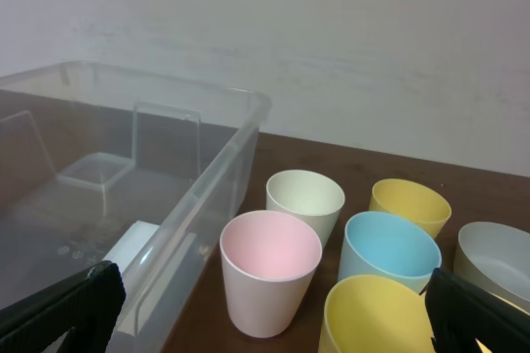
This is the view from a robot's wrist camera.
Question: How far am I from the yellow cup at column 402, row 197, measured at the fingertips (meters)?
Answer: 0.296

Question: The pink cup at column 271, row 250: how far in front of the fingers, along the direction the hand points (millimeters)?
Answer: 158

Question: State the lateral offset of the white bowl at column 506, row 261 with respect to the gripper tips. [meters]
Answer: 0.274 to the right

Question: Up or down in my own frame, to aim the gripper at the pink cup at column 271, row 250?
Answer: down

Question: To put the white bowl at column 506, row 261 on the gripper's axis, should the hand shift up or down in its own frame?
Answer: down

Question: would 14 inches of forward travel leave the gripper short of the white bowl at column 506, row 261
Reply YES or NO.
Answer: NO

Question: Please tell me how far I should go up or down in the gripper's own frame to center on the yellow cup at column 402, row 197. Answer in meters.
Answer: 0.097 down

